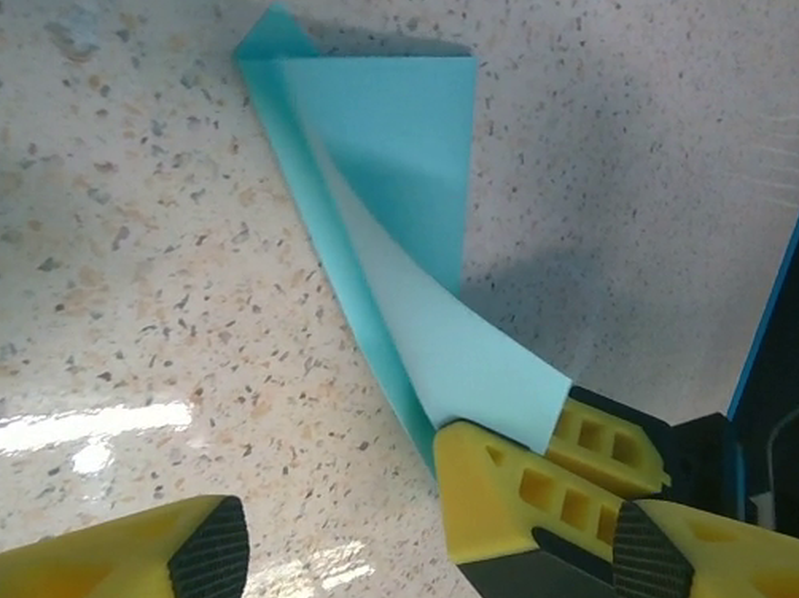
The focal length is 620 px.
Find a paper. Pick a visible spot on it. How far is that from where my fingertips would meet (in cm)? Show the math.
Where the fingertips would meet: pixel (430, 527), depth: about 9.3 cm
Paper: pixel (370, 132), depth: about 16.0 cm
Forward = object depth - fingertip depth = 16.0 - 9.3 = 6.7 cm
Right of the fingertips: about -1.5 cm
Down from the fingertips: about -7.7 cm
Distance = sqrt(forward^2 + right^2 + down^2) = sqrt(6.7^2 + (-1.5)^2 + (-7.7)^2) = 10.3 cm
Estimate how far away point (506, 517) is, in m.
0.16
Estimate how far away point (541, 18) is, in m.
0.20
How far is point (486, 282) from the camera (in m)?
0.22
